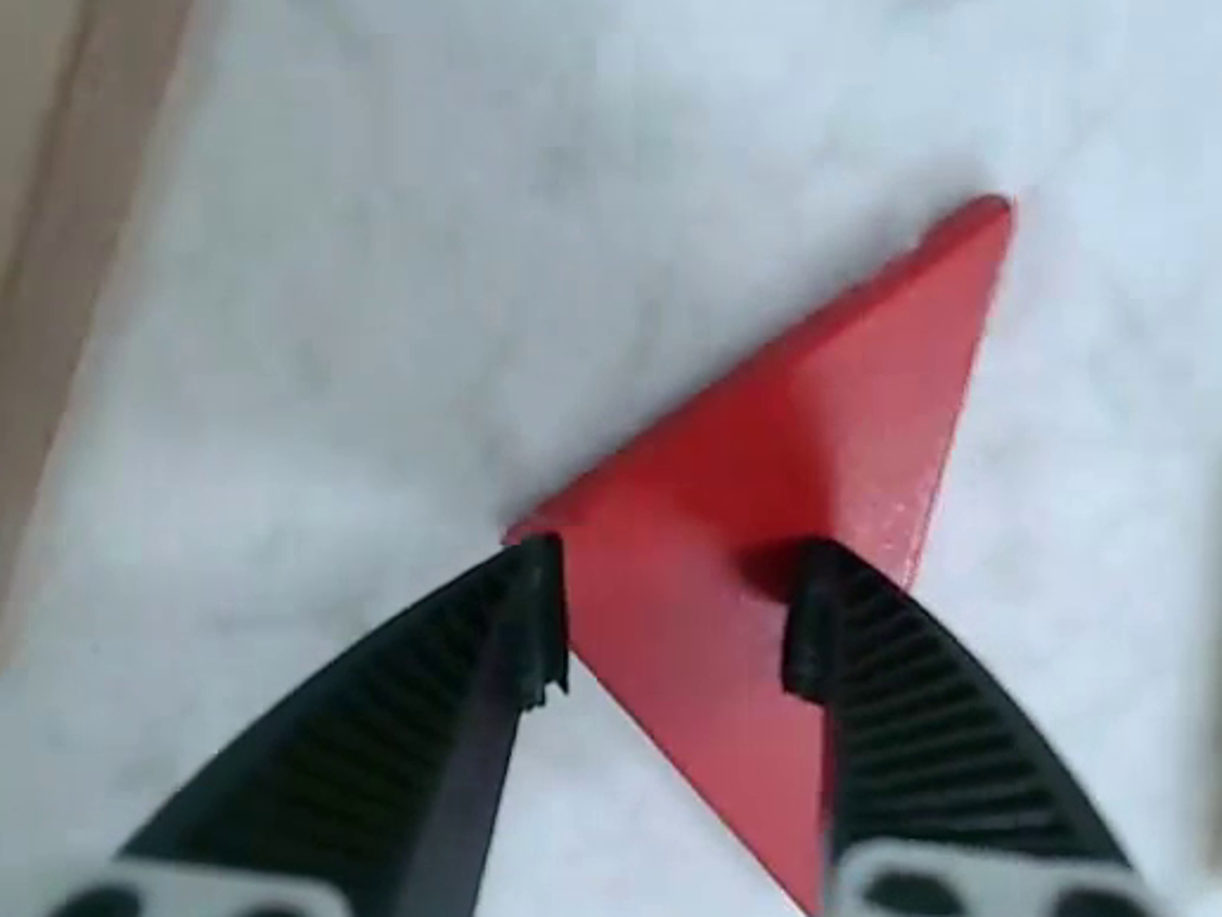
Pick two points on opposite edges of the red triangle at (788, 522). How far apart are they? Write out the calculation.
Actual size: about 4.3 cm
Edges: (597, 466), (920, 561)
Apparent size = sqrt((920 - 597)^2 + (561 - 466)^2) = 337 px
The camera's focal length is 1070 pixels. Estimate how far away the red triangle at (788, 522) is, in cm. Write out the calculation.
Distance = focal length * actual size / apparent size = 1070 * 4.3 / 337 = 13.7 cm
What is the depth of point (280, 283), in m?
0.128
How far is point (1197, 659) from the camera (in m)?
0.142
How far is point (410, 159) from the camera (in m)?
0.124
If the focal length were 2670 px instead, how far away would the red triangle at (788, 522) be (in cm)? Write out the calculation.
Distance = focal length * actual size / apparent size = 2670 * 4.3 / 337 = 34.1 cm
